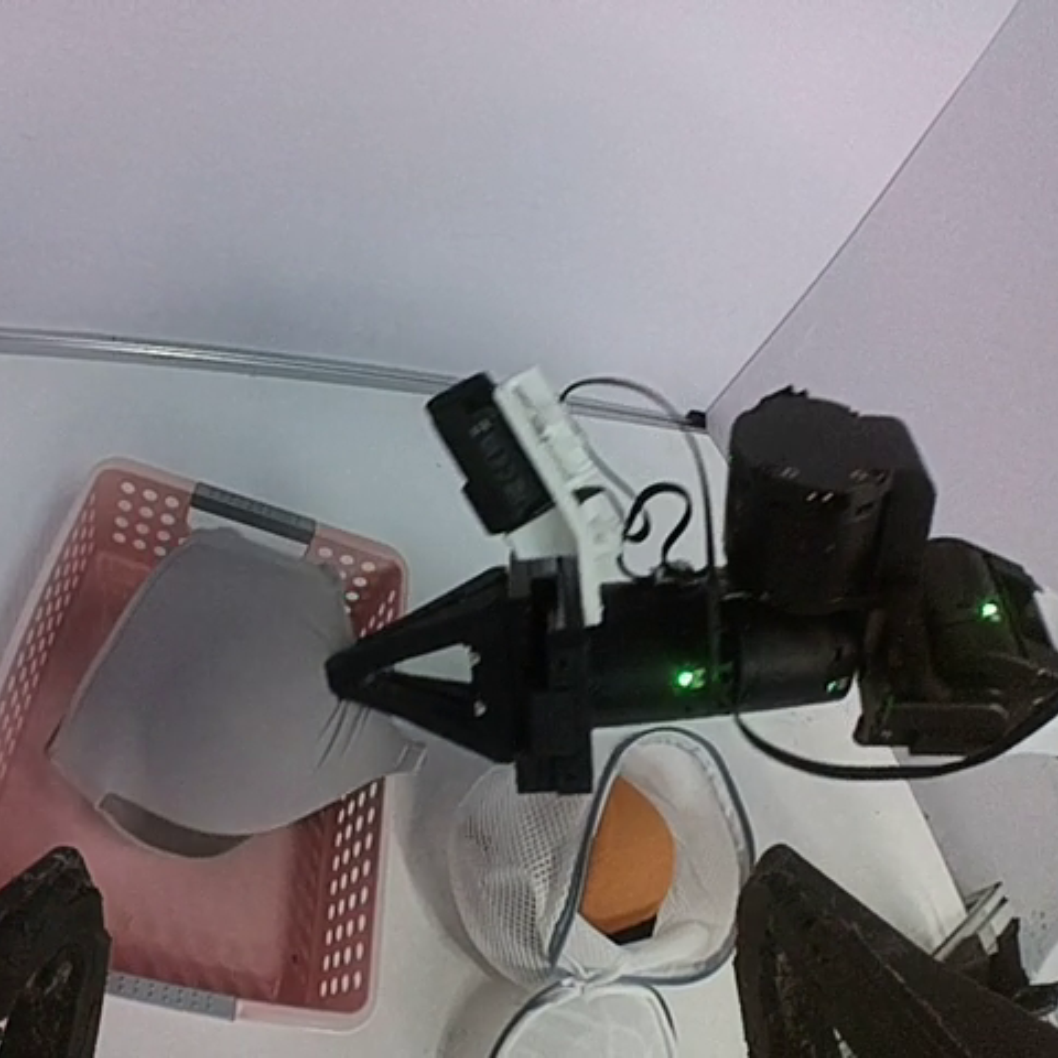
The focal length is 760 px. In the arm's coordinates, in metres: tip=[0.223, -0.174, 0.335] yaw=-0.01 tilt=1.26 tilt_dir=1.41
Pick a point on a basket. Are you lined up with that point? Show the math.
Basket: at (263, 931)
Where the gripper would land if lowered straight down: (149, 1033)
Offset right in the image ≈ 0.055 m
Offset up in the image ≈ 0.070 m
Image right, in the arm's axes = (cos(yaw), sin(yaw)) = (cos(-0.01), sin(-0.01)) = (1.000, -0.010)
Image up, in the arm's axes = (-sin(yaw), cos(yaw)) = (0.010, 1.000)
Move = offset right × image right + offset up × image up = 0.055 × (1.000, -0.010) + 0.070 × (0.010, 1.000) = (0.056, 0.069) m
Goal = tip + move = (0.223, -0.174) + (0.056, 0.069) = (0.279, -0.105) m
Length of the move = √(0.056² + 0.069²) = 0.089 m
Lined up (within 0.02 m)? 0.089 ≥ 0.02, so no
